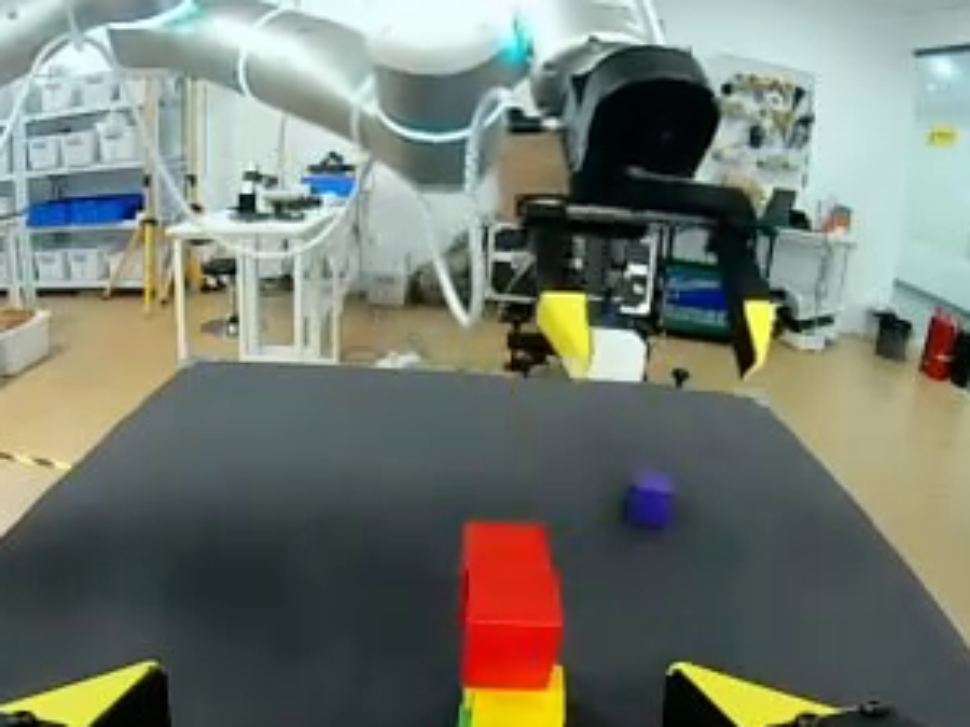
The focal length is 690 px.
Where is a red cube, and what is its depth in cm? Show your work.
Position in the image: (509, 579)
Opposite edges: (463, 605), (560, 605)
Size in pixels = 560 − 463 = 97 px
Real size ≈ 3.1 cm
Depth = focal length × real size ÷ size in pixels = 690 × 3.1 ÷ 97 = 22.1 cm
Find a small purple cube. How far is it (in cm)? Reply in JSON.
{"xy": [654, 492], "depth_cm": 48.3}
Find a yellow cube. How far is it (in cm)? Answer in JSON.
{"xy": [518, 725], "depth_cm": 20.8}
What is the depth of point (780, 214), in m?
3.981
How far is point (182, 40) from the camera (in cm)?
54.8
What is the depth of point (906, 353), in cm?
403.0
